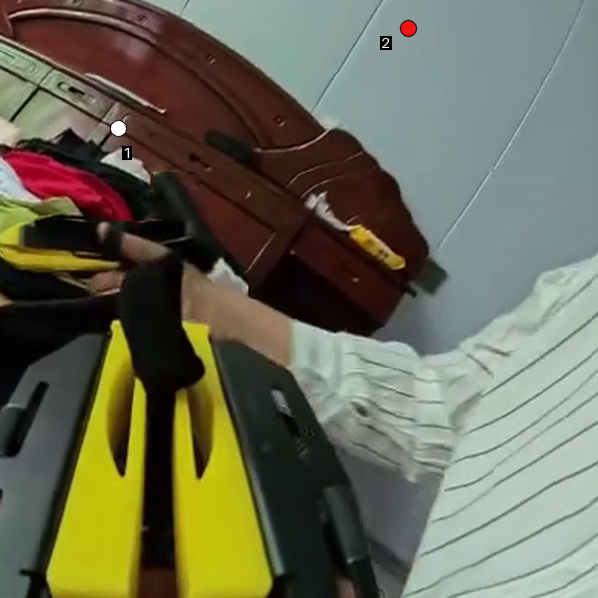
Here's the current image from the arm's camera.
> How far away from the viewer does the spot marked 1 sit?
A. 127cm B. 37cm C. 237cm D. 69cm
A
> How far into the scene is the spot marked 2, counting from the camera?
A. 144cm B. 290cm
A
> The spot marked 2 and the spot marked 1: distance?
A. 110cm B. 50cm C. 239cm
A
